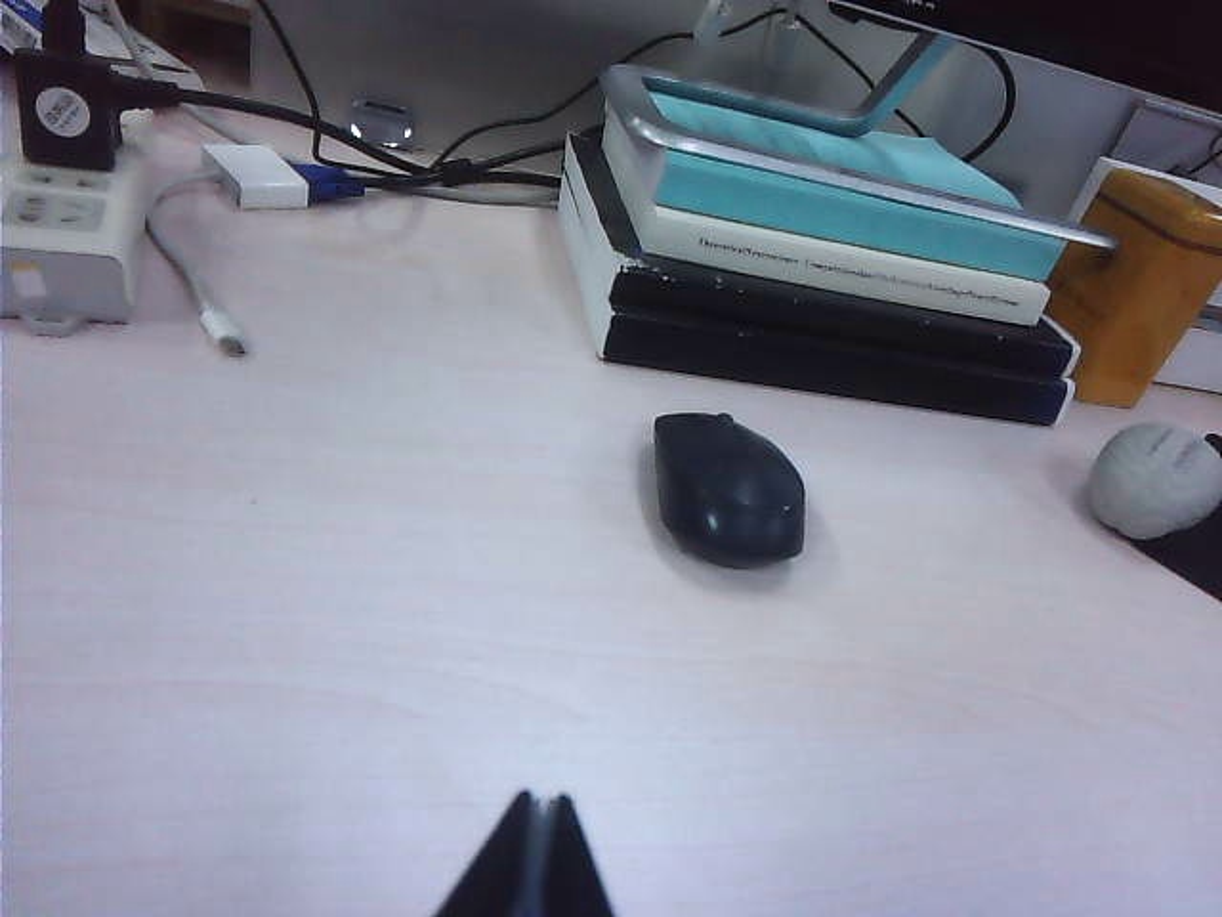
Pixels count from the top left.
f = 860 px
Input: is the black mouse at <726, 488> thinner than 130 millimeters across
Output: Yes
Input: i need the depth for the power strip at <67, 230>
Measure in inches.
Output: Somewhere near 14 inches.
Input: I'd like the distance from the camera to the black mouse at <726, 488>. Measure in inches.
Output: Its depth is about 13 inches.
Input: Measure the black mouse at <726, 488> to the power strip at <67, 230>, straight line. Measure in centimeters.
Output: Close to 29 centimeters.
